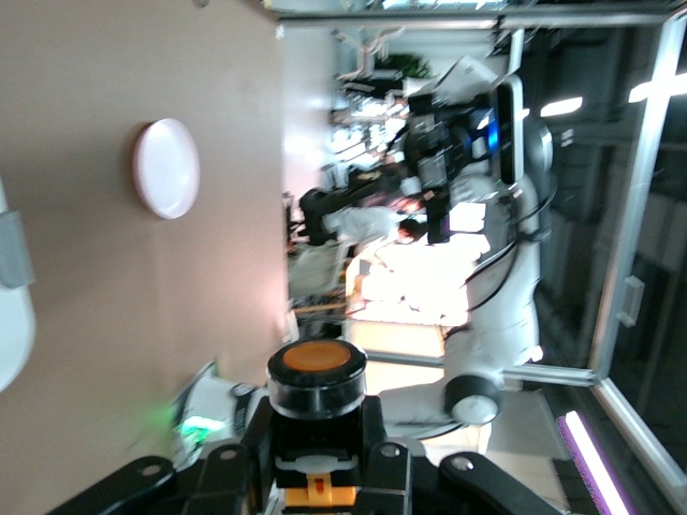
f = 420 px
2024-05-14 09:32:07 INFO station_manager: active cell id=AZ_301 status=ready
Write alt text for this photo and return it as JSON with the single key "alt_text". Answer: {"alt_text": "Sideways view over a black gripper toward a white robot arm, a tan surface with a round white disc, and a bright room with a seated person."}
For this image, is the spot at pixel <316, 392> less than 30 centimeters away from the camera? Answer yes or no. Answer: yes
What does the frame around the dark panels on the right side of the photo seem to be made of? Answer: It seems to be made of silvery metal, probably aluminium.
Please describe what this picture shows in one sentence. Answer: A sideways view past a black gripper shows a white robot arm inside a metal-framed enclosure, with a round white disc on a plain tan surface and a person seated in a bright room in the background.
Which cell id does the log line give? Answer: The cell id in the log line is AZ_301.
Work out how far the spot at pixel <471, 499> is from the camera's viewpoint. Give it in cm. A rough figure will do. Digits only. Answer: 10
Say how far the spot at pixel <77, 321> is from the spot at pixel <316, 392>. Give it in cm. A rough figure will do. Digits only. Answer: 62
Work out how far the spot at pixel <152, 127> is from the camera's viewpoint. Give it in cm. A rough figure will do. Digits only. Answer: 74
